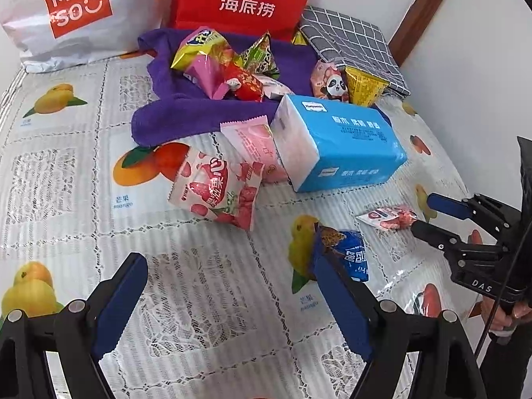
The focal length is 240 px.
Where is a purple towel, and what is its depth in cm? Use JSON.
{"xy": [182, 111], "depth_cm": 22.1}
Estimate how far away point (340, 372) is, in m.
0.146
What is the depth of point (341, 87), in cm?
31.5
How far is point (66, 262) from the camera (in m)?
0.150
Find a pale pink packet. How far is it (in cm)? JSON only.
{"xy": [250, 136], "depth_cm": 23.6}
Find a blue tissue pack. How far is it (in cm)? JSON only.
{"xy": [329, 143], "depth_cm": 20.5}
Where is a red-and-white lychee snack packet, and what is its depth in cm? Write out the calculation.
Location: (220, 190)
Opposite edges: (175, 178), (255, 196)
Size in the image = √((255 - 175)² + (196 - 178)²) = 82 px
Real size ≈ 6.9 cm
Distance = focal length · real size / size in the image = 240 · 6.9 / 82 = 20.2 cm
